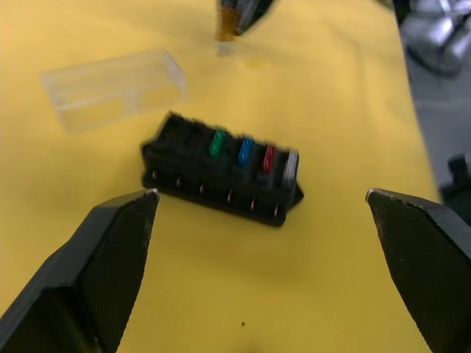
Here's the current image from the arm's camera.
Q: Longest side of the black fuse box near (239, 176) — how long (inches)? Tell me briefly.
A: About 4.2 inches.
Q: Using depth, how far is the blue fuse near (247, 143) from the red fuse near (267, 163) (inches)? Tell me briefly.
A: 0.7 inches
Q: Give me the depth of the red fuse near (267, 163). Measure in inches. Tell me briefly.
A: The camera is 6.5 inches from the red fuse near (267, 163).
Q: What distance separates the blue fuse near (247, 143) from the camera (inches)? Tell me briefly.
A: Its depth is about 6.7 inches.
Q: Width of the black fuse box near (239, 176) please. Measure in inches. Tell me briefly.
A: Looks like 1.8 inches.
